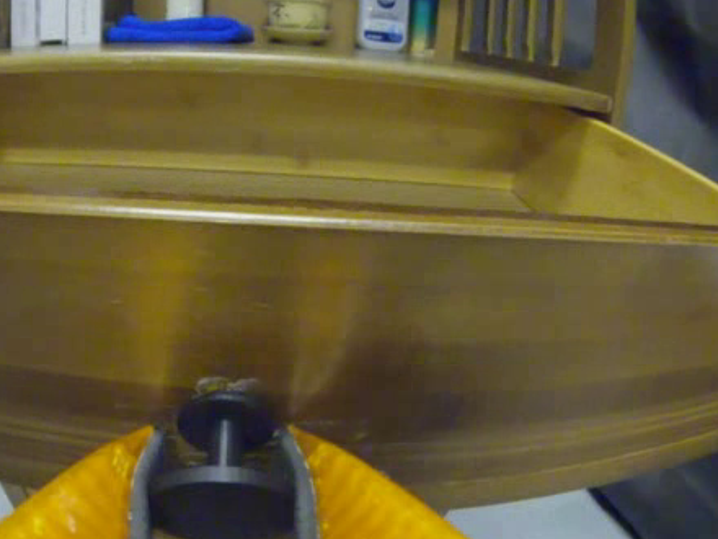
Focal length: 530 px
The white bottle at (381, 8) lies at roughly 0.556 m from the camera.
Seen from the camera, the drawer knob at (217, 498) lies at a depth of 0.104 m.
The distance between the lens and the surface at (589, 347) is 0.156 m.
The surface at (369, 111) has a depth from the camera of 0.405 m.
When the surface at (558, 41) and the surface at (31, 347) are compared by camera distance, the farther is the surface at (558, 41).
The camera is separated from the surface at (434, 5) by 0.584 m.
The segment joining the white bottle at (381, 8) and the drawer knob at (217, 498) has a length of 0.613 m.
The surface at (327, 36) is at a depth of 0.542 m.
